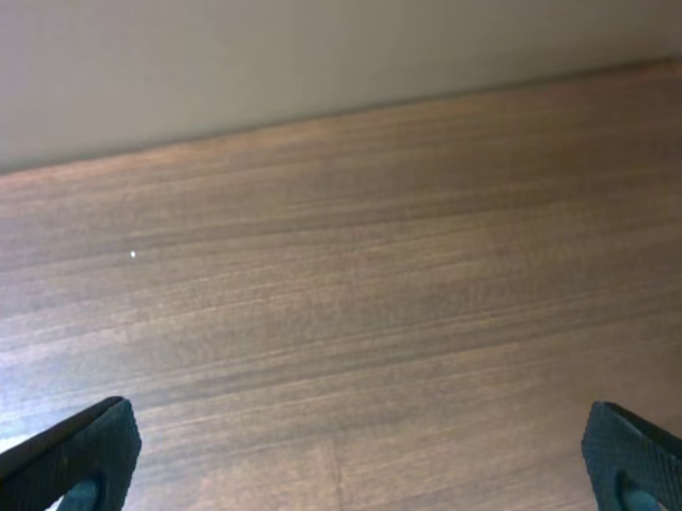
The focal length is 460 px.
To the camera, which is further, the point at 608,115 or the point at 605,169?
the point at 608,115

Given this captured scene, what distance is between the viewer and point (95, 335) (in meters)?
0.360

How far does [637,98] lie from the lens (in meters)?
0.463

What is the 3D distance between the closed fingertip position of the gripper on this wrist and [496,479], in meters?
0.275

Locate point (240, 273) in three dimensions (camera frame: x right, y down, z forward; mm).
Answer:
(-81, 14, 382)

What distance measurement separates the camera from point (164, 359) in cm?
35.3

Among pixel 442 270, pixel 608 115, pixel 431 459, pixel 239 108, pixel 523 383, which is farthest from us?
pixel 608 115

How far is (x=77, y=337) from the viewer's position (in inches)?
14.19

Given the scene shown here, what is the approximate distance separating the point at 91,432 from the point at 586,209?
427 millimetres

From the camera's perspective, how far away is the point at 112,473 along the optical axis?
0.088m

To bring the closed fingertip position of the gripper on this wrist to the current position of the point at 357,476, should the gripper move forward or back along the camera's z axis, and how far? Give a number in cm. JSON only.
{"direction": "forward", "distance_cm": 22.4}

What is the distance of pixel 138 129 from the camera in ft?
1.353

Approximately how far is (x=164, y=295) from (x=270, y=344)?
0.095 meters

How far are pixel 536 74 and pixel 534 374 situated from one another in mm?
305

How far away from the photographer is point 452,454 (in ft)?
1.062

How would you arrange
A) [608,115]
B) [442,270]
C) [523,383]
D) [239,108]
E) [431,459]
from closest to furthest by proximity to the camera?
[431,459], [523,383], [442,270], [239,108], [608,115]

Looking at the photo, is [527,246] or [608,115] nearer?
[527,246]

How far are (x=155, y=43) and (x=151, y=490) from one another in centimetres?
31.4

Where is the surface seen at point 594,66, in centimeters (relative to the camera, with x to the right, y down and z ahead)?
(26.8, -20.1, 47.0)

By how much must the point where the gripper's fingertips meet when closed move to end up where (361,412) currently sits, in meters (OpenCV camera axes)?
(0.011, 0.080, 0.241)

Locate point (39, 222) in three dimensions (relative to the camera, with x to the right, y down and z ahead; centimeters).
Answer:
(-25.6, -2.8, 40.1)

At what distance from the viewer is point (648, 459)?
72mm

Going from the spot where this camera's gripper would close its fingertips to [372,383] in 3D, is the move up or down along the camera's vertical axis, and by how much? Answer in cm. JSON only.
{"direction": "down", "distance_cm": 6.2}

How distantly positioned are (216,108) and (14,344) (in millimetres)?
245

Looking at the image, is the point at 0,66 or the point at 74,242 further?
the point at 74,242

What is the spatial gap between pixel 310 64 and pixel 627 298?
32.9 centimetres

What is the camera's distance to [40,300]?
37.3 cm
